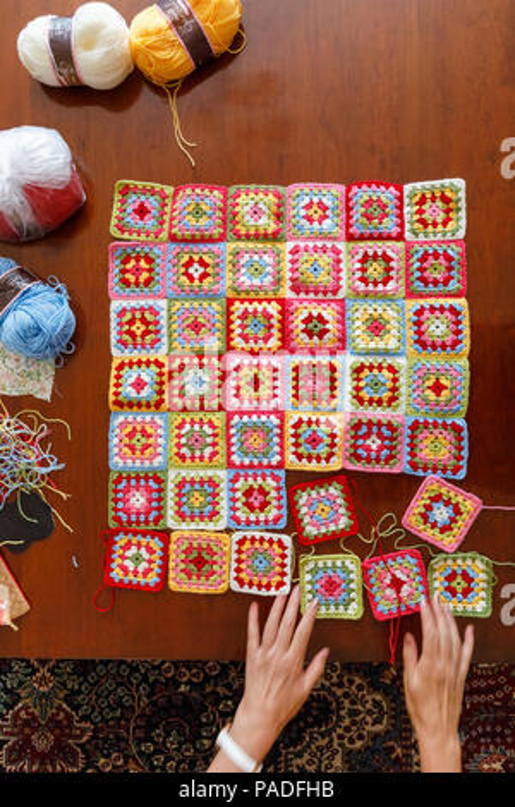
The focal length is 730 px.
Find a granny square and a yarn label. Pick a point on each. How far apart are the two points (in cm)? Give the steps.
Granny square: at (442, 514), depth ≈ 83.8 cm
Yarn label: at (62, 50), depth ≈ 80.1 cm
Gap in the image plane ≈ 66.9 cm
Depth gap = 83.8 − 80.1 = 3.7 cm
Total distance = √(gap in the image plane² + depth gap²) = √(66.9² + 3.7²) = 67.0 cm
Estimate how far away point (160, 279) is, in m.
0.853
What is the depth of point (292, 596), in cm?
83.9
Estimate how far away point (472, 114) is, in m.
0.838
